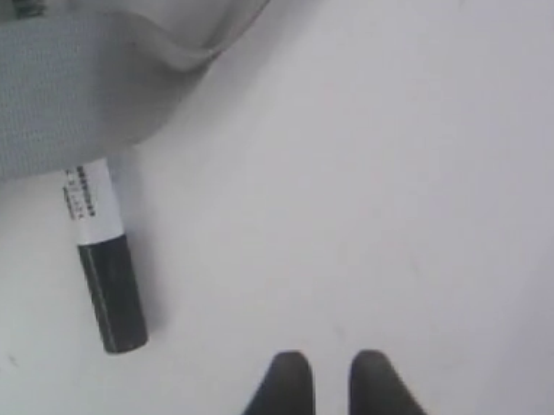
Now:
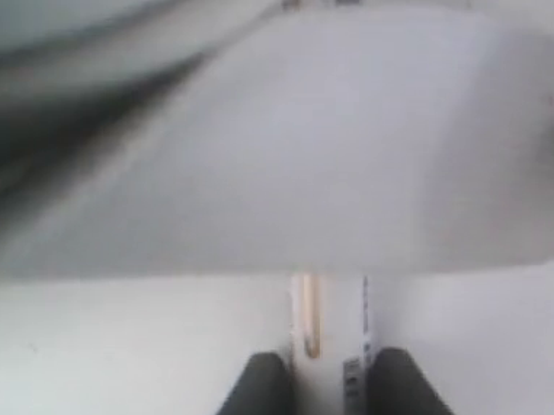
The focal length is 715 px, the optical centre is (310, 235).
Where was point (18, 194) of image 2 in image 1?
out of view
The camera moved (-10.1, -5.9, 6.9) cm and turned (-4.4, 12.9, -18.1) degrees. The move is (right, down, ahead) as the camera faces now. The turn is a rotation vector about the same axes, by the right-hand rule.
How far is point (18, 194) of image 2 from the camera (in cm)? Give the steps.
Match in image 1: out of view, so can't triangulate
Depth by eye: about 12.1 cm
